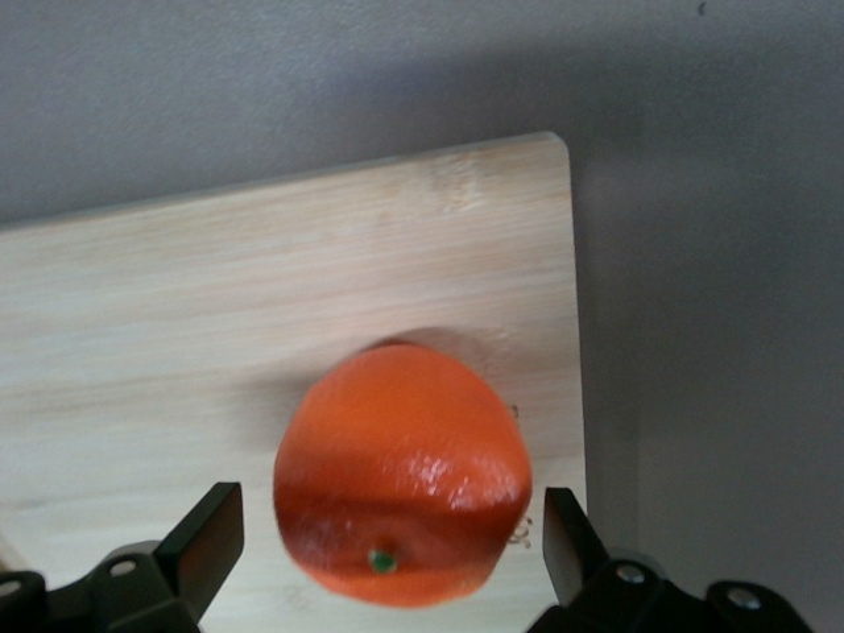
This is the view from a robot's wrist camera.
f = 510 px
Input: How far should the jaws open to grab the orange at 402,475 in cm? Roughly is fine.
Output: 7 cm
